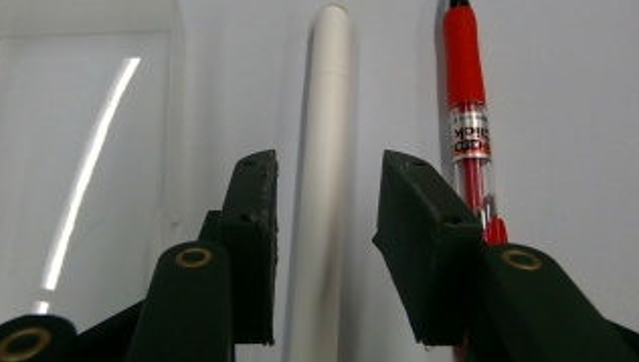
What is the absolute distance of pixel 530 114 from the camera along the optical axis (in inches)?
6.03

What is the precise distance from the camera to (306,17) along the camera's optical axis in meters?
0.16

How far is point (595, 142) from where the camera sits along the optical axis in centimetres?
15.1

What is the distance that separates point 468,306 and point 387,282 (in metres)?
0.06

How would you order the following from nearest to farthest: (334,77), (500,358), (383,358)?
(500,358) → (383,358) → (334,77)

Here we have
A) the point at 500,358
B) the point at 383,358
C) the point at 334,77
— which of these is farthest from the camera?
the point at 334,77

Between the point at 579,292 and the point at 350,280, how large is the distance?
0.07 meters

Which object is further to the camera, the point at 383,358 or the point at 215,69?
the point at 215,69

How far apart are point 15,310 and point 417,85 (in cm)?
14.4

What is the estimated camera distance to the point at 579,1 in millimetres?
171

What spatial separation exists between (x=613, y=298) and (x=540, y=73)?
77 mm

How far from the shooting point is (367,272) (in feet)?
0.43

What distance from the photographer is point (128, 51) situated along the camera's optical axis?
0.15m

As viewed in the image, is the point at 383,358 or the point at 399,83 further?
the point at 399,83

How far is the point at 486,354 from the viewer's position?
0.07 meters

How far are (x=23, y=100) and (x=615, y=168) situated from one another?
7.85 inches

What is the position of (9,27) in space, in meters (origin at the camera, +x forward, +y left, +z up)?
(0.147, 0.111, 0.055)

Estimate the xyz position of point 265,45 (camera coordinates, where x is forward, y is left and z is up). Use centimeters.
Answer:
(15.5, 1.9, 4.9)

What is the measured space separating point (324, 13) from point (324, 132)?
4.6cm

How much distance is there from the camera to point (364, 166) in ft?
0.47

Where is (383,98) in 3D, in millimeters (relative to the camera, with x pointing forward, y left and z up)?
(152, -22, 29)

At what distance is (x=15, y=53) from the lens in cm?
14.7
